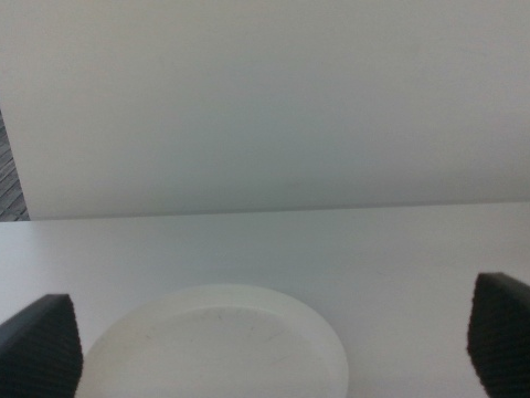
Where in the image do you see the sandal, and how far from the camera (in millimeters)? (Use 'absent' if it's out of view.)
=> absent
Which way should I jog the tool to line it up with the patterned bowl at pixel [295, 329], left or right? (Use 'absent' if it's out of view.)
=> absent
Give a pixel on the white bowl, and its distance along the optical axis in millimeters. (Use 'absent' if it's out of view.)
=> [214, 343], 385 mm
